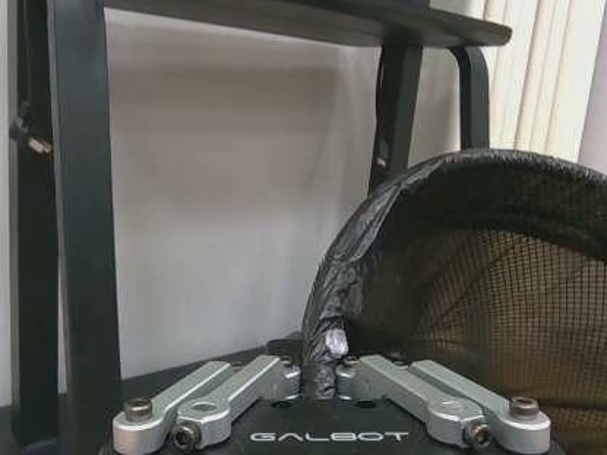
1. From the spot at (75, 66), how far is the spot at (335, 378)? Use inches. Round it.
They're about 14 inches apart.
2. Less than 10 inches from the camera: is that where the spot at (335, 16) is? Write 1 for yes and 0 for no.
0
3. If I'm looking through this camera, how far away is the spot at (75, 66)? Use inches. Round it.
That's 17 inches.
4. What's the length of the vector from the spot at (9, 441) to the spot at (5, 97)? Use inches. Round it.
Around 15 inches.
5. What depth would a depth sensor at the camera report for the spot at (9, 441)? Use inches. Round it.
I'd estimate 25 inches.
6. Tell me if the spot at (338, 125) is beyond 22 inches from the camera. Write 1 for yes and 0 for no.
1
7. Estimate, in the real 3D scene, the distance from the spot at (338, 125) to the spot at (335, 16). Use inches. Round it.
I get 15 inches.
